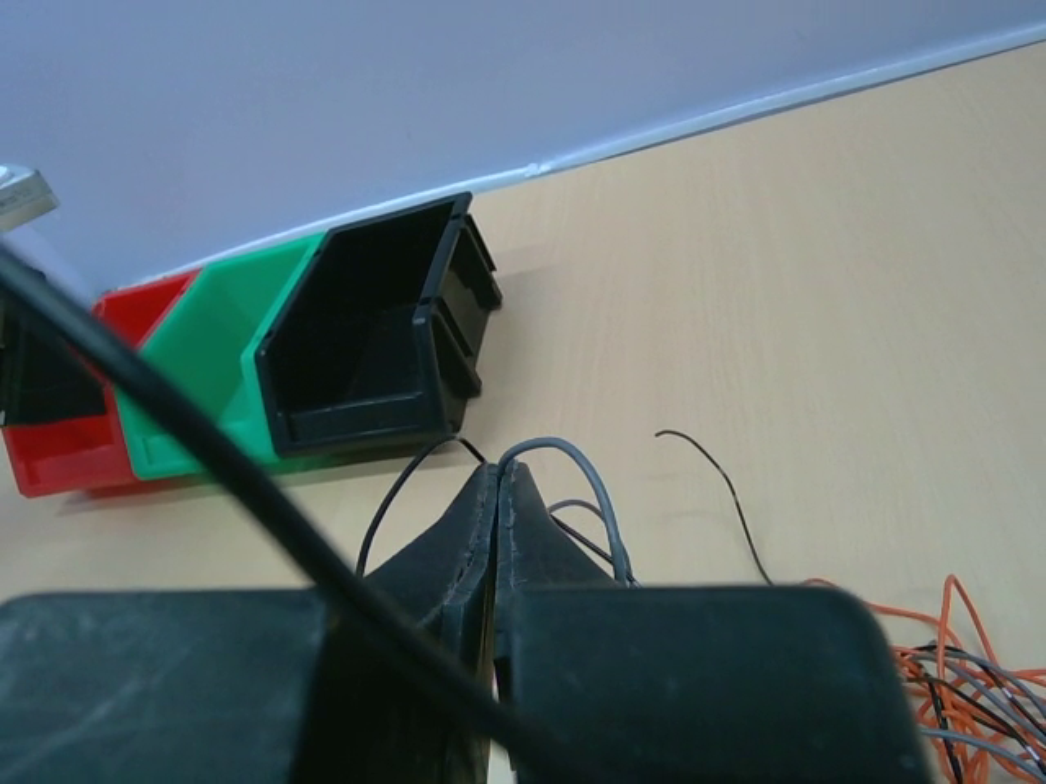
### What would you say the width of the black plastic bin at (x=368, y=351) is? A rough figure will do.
Roughly 0.17 metres

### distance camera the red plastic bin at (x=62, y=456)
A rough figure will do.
Roughly 0.46 metres

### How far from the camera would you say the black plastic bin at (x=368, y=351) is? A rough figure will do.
Roughly 0.49 metres

